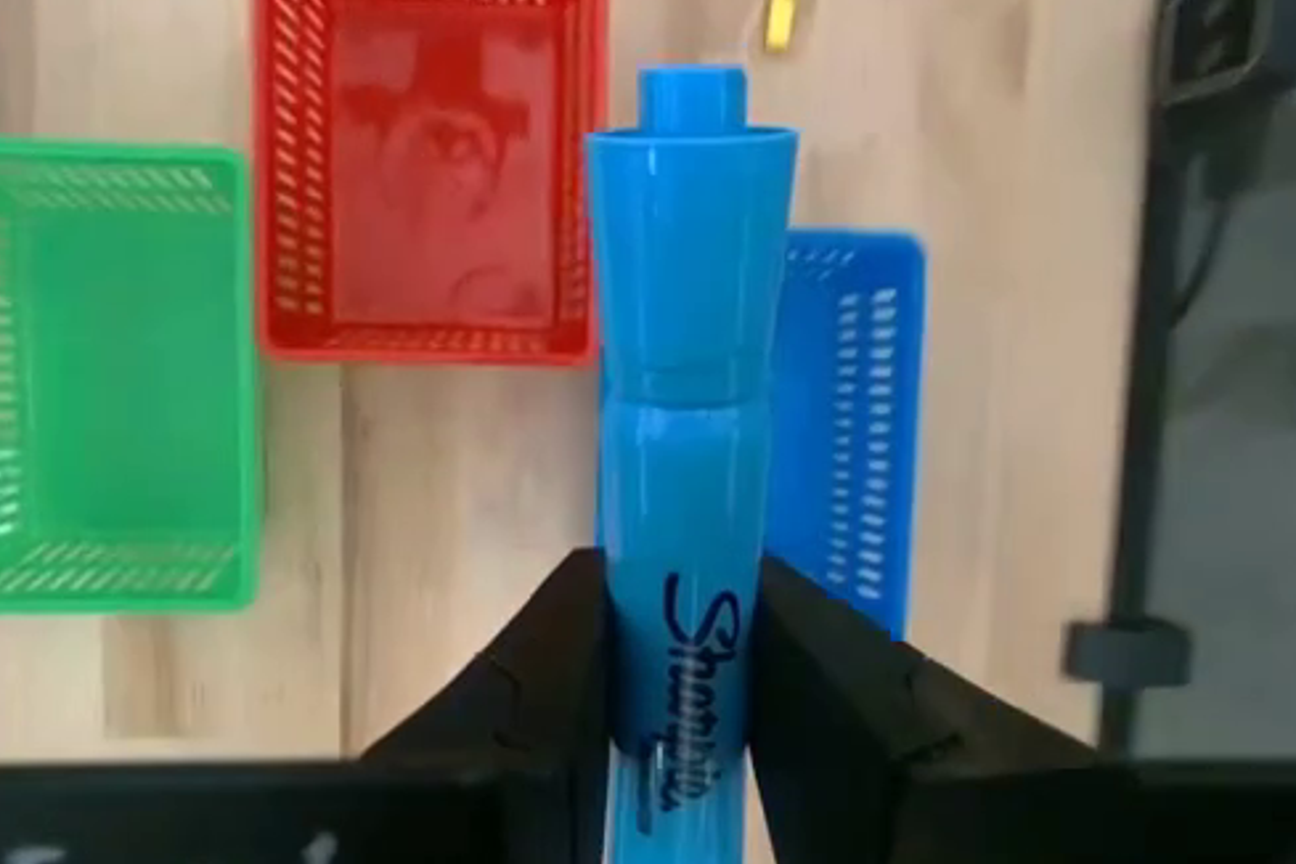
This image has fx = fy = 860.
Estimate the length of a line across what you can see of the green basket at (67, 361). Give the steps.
True span: about 15.2 cm
Opposite edges: (66, 139), (66, 613)
Span in pixels = 613 - 139 = 474 px
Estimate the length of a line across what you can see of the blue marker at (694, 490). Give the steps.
True span: about 1.6 cm
Opposite edges: (600, 490), (767, 490)
Span in pixels = 767 - 600 = 167 px
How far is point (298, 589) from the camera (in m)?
0.343
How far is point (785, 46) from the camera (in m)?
0.344
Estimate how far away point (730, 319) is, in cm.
7.4
